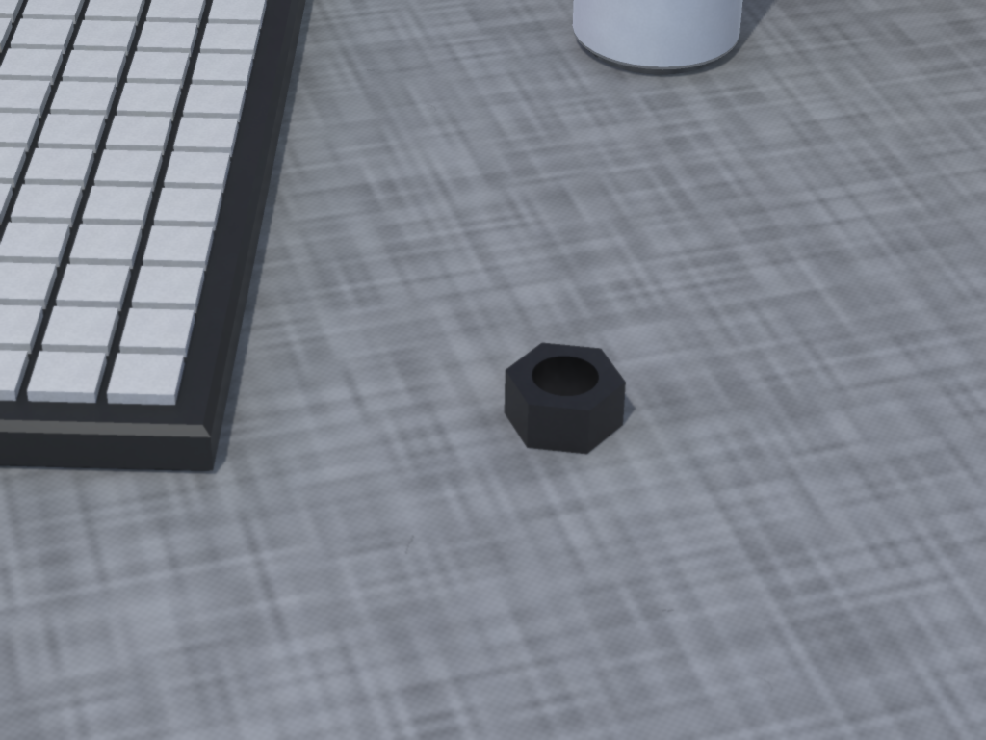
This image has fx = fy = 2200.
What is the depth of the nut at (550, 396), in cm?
53.6
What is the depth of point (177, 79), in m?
0.65
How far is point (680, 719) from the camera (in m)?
0.46
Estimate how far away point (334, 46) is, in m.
0.70
